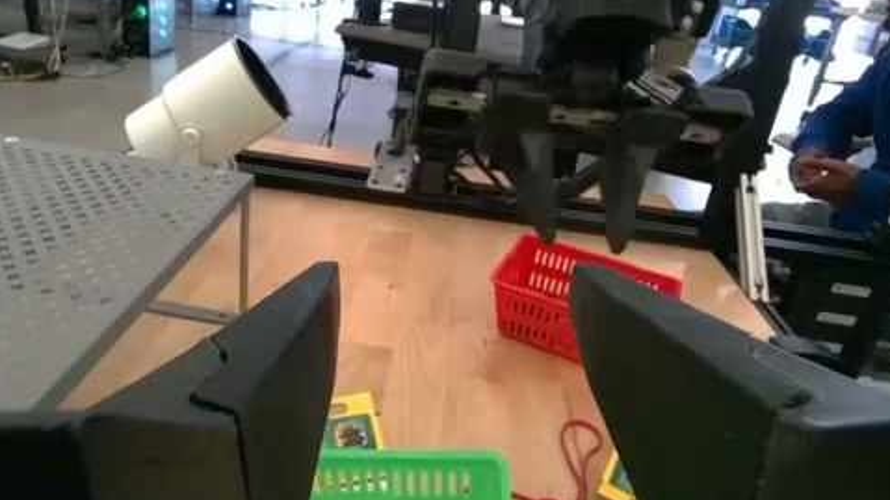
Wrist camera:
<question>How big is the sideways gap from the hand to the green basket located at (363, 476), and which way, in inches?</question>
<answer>Roughly 1.2 inches to the left for the green basket located at (363, 476).</answer>
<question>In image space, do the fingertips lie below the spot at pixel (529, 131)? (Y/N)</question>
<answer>Y.</answer>
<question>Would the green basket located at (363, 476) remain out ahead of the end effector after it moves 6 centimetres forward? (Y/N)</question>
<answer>Y.</answer>
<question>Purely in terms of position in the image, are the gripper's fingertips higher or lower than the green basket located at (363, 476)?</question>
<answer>The gripper's fingertips are higher in the image.</answer>
